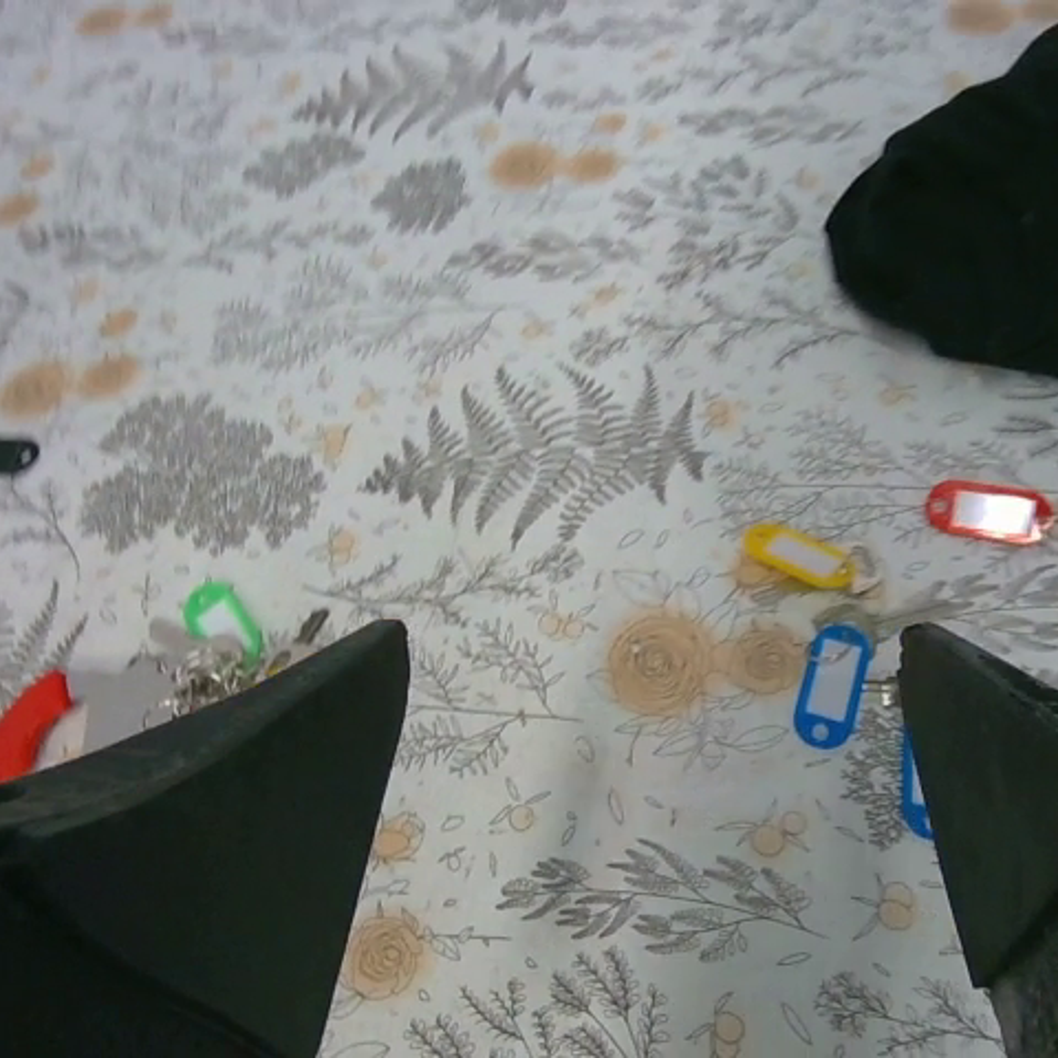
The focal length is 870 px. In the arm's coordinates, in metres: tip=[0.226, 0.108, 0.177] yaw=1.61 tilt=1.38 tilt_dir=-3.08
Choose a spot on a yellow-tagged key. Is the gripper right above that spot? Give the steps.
Yellow-tagged key: pixel (783, 549)
Going straight down, the gripper lands at: (710, 832)
Offset right in the picture: about 0.033 m
Offset up in the picture: about 0.106 m
Picture right, in the arm's axes = (cos(yaw), sin(yaw)) = (cos(1.61), sin(1.61)) = (-0.039, 0.999)
Picture up, in the arm's axes = (-sin(yaw), cos(yaw)) = (-0.999, -0.039)
Move = offset right * picture right + offset up * picture up = 0.033 * (-0.039, 0.999) + 0.106 * (-0.999, -0.039) = (-0.107, 0.029) m
New position = tip + move = (0.226, 0.108) + (-0.107, 0.029) = (0.119, 0.137) m
Length of the move = sqrt((-0.107)^2 + 0.029^2) = 0.111 m
Lined up (within 0.02 m)? 0.111 >= 0.02, so no
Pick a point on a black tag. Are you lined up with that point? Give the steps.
Black tag: pixel (9, 457)
Going straight down, the gripper lands at: (710, 832)
Offset right in the picture: about -0.338 m
Offset up in the picture: about 0.181 m
Picture right, in the arm's axes = (cos(yaw), sin(yaw)) = (cos(1.61), sin(1.61)) = (-0.039, 0.999)
Picture up, in the arm's axes = (-sin(yaw), cos(yaw)) = (-0.999, -0.039)
Move = offset right * picture right + offset up * picture up = -0.338 * (-0.039, 0.999) + 0.181 * (-0.999, -0.039) = (-0.168, -0.345) m
New position = tip + move = (0.226, 0.108) + (-0.168, -0.345) = (0.058, -0.237) m
Length of the move = sqrt((-0.168)^2 + (-0.345)^2) = 0.384 m
Lined up (within 0.02 m)? 0.384 >= 0.02, so no
